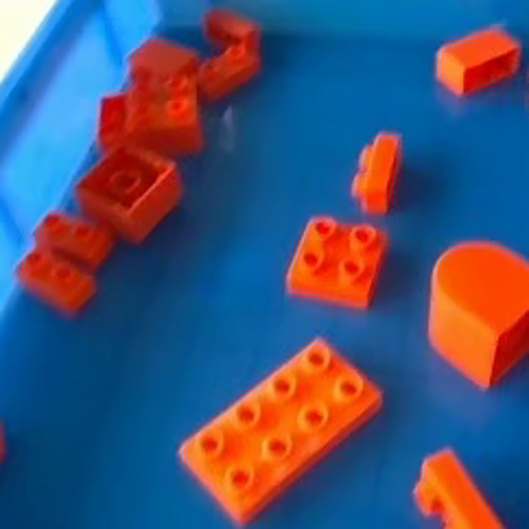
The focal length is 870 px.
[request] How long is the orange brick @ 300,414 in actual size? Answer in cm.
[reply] It's about 5.8 centimeters long.
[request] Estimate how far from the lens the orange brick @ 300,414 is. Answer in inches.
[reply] 10.3 inches or so.
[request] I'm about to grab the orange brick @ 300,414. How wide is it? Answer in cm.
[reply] 3.0 centimeters, roughly.
